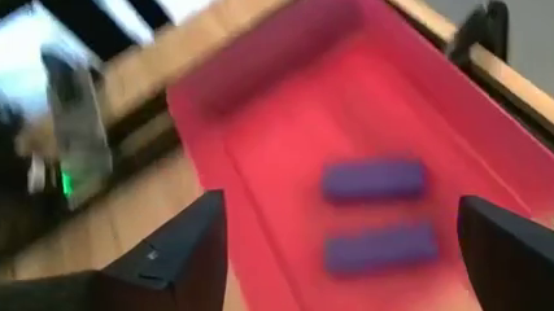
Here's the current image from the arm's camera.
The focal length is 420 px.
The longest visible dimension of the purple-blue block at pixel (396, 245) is 7 cm.
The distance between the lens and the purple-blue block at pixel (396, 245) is 28 cm.
